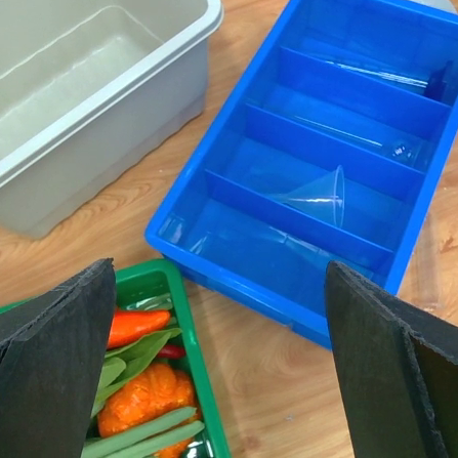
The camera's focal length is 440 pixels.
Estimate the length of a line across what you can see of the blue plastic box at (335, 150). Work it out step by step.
Actual size ≈ 19.5 cm
Edge pixels: (229, 97), (430, 198)
Size in pixels = √((430 - 229)² + (198 - 97)²) = 225 px
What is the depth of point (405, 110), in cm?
45.0
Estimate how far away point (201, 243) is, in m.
0.44
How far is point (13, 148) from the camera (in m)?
0.50
